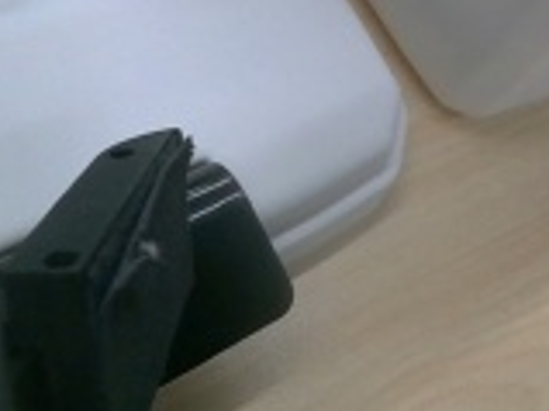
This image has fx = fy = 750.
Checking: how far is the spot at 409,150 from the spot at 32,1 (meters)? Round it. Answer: 0.10 m or so.
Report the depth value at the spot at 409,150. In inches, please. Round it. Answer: Roughly 8 in from the viewpoint.
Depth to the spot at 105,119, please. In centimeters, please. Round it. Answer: Somewhere near 15 cm.
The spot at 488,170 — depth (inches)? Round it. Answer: Estimated at 8 in.
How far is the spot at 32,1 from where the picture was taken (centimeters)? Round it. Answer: 16 cm, roughly.
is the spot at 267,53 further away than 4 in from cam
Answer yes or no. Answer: yes
